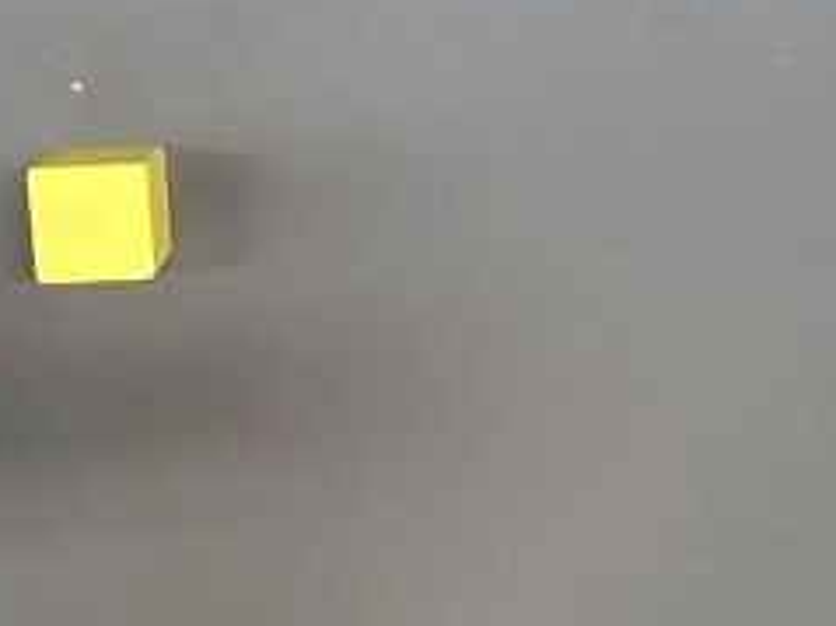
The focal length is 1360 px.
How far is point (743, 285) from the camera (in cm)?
61.4
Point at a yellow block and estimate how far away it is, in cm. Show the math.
Location: (99, 201)
Edges: (99, 148), (99, 281)
Size in the image = 281 − 148 = 133 px
Physical size ≈ 5.4 cm
Distance = focal length × physical size ÷ size in the image = 1360 × 5.4 ÷ 133 = 55.2 cm
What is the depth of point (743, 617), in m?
0.644
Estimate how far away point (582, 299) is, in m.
0.614
